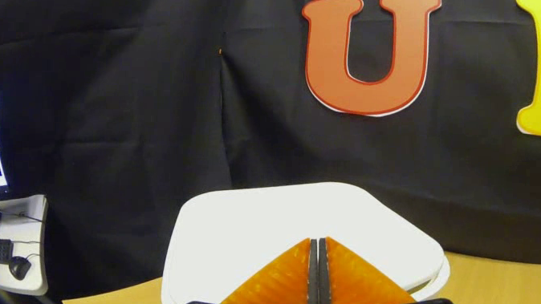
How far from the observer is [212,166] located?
74.6 centimetres

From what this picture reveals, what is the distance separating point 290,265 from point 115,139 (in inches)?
26.13

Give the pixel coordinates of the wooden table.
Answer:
(517,297)

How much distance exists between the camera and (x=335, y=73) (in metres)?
0.486

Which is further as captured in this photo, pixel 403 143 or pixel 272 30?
pixel 272 30

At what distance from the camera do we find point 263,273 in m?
0.112

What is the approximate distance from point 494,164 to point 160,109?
2.530ft

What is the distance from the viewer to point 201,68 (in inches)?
25.86

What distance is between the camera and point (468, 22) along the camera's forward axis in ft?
0.926

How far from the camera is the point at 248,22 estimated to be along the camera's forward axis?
1.942 ft

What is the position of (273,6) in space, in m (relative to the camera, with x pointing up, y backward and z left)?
(0.405, -0.544, 0.011)

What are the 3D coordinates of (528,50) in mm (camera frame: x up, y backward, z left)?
(184, -218, -403)

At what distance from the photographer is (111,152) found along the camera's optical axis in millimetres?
614

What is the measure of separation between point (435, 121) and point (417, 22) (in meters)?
0.211

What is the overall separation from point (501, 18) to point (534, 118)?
20.5 centimetres

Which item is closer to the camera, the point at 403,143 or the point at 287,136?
the point at 403,143

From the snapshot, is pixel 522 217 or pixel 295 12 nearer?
pixel 522 217

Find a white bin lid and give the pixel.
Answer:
(300, 233)

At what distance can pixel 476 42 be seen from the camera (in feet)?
0.933
